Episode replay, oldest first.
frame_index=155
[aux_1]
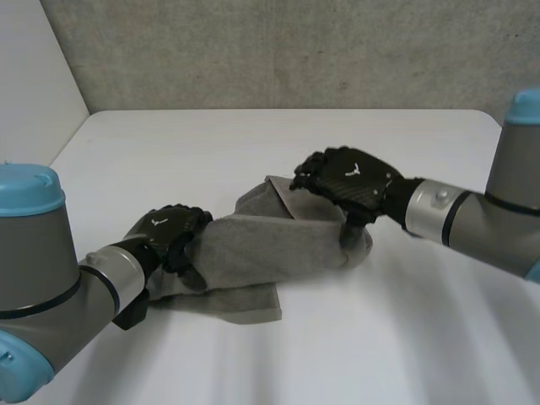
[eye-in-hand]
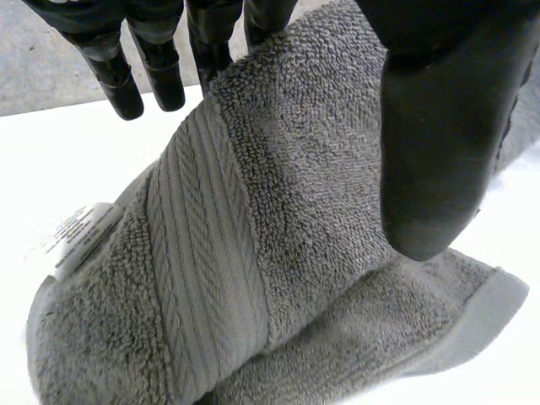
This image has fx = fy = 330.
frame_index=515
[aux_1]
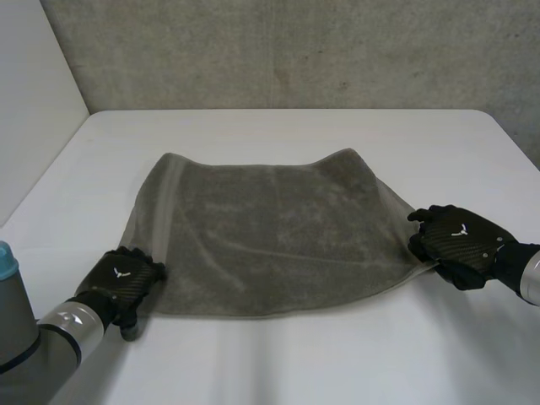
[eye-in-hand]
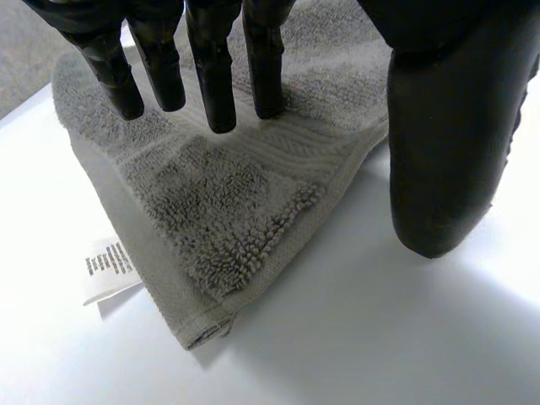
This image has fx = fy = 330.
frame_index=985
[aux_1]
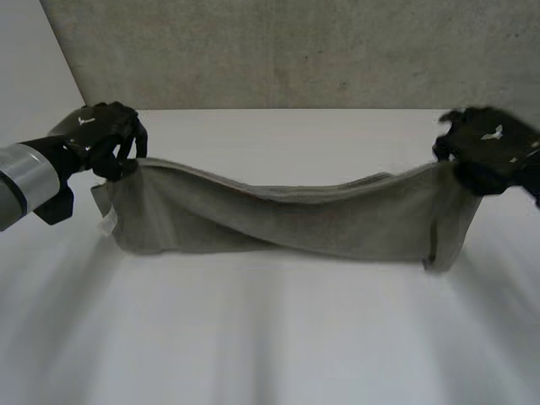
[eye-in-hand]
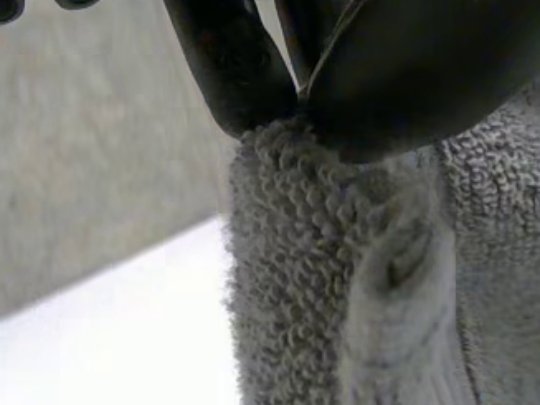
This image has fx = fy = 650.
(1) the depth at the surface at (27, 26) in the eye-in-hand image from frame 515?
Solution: 562 millimetres
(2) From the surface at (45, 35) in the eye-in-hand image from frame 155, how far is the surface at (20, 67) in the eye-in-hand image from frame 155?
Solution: 70 millimetres
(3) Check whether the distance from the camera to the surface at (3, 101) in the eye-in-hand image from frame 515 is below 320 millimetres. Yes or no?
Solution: no
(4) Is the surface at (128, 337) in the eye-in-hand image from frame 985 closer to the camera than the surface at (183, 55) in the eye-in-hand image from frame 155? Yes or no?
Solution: yes
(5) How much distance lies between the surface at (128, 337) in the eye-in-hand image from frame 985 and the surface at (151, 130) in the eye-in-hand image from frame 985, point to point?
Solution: 240 millimetres
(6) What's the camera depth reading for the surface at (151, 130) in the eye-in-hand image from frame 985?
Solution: 668 millimetres
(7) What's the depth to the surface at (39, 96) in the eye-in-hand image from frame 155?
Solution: 588 millimetres
